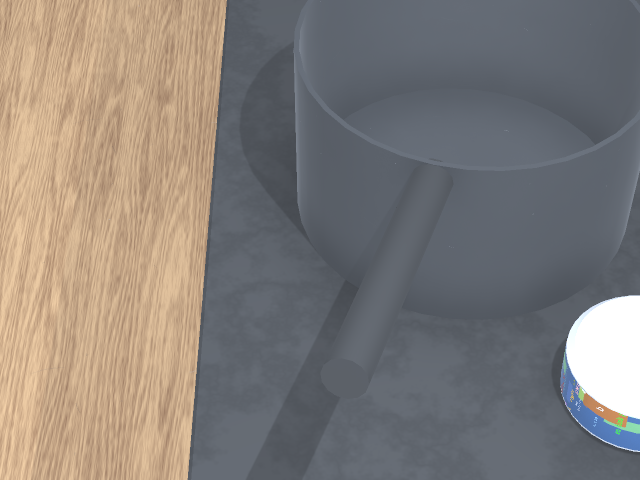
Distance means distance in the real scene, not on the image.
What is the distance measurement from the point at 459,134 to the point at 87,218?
0.996m

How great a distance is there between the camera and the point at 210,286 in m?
0.986

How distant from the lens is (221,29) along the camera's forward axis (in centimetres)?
224.8

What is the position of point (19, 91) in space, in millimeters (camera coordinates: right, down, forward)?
(-367, -182, 2157)

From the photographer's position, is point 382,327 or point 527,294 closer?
point 382,327

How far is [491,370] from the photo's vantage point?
0.946m

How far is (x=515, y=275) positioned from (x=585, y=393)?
83mm

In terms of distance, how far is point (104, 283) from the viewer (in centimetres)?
193.4

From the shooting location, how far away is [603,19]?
101.6 centimetres

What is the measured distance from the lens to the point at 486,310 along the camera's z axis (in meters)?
0.966

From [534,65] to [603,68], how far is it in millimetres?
54

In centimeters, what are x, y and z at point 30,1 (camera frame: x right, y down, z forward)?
(-37.4, -30.8, 228.2)

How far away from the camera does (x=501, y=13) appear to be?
1059 millimetres

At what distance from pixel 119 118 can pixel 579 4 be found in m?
1.168

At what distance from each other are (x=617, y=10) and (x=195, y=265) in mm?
1015

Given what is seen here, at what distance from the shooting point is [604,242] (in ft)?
3.197

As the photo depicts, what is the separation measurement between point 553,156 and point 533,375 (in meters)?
0.171

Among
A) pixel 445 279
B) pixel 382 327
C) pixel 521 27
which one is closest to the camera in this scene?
pixel 382 327

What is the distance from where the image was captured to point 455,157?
1058mm

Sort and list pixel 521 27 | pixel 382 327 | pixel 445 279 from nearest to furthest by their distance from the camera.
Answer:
1. pixel 382 327
2. pixel 445 279
3. pixel 521 27

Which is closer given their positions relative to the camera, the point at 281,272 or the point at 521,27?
the point at 281,272

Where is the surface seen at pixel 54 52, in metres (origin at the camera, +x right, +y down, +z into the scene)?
(-0.333, -0.235, 2.211)
